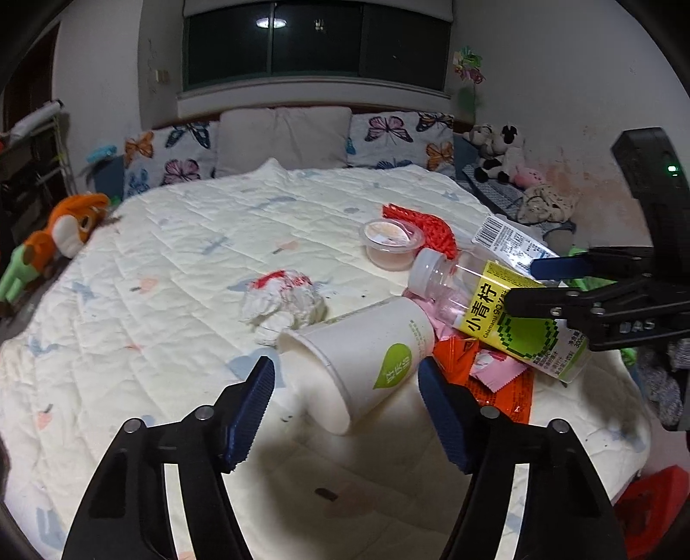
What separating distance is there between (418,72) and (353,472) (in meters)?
2.360

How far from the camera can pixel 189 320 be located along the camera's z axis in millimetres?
214

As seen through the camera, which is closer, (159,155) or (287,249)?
(287,249)

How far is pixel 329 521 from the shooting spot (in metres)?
0.109

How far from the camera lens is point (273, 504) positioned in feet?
0.375

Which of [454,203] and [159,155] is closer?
[454,203]

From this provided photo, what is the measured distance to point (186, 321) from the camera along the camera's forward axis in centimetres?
21.3

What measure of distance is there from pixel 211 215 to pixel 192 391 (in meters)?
0.291

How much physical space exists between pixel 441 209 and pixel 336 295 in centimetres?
28.6

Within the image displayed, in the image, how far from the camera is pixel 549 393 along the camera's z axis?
16.9 cm

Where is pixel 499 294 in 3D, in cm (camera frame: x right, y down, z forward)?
(10.6, 0.1, 16.0)

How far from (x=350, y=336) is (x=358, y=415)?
4.0cm

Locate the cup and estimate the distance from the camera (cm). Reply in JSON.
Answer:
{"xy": [367, 349], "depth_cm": 13.2}

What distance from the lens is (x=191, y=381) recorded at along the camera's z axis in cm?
17.0

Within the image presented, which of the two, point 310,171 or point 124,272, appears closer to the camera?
point 124,272

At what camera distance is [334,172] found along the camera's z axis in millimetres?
523

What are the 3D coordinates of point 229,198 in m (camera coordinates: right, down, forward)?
(-0.199, -0.164, 0.409)

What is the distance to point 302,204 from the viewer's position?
0.391m
